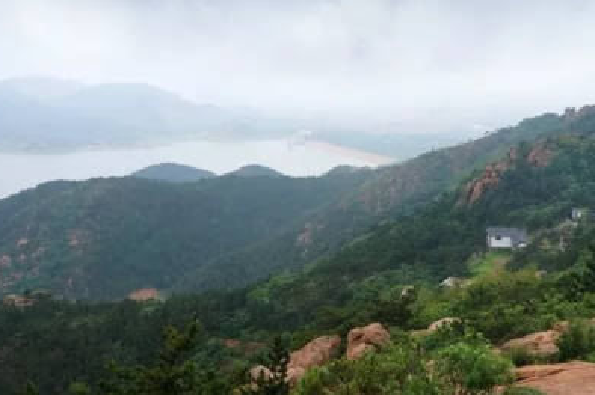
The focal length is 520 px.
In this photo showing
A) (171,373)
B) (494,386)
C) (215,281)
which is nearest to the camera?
(494,386)

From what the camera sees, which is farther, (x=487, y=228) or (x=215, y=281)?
(x=215, y=281)

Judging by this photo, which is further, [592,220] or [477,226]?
[477,226]

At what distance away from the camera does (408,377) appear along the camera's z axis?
21.0 feet

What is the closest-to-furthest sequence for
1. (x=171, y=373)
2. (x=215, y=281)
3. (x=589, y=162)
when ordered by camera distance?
(x=171, y=373) < (x=589, y=162) < (x=215, y=281)

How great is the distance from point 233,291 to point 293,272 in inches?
532

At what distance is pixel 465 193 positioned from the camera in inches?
2183

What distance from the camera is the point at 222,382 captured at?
1399 cm

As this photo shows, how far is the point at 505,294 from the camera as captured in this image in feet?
64.5

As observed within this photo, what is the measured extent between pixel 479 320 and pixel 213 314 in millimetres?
29419

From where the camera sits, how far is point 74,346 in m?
40.7

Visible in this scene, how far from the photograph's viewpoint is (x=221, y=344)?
109 feet

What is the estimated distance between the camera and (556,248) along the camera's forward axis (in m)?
36.2

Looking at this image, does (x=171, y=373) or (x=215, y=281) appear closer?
(x=171, y=373)

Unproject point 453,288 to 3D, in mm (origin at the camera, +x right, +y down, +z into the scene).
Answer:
(7811, 4524, 25657)

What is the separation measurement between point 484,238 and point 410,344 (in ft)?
120

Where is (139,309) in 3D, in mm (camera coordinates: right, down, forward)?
(-13269, 9489, 47440)

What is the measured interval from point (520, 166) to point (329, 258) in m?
23.7

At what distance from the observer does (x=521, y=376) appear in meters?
8.95

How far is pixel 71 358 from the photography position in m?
39.3

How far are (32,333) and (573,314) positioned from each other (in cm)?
4183

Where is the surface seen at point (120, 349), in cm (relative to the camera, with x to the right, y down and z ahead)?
(-1214, 1044, 3897)

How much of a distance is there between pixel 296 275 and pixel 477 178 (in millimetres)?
22847
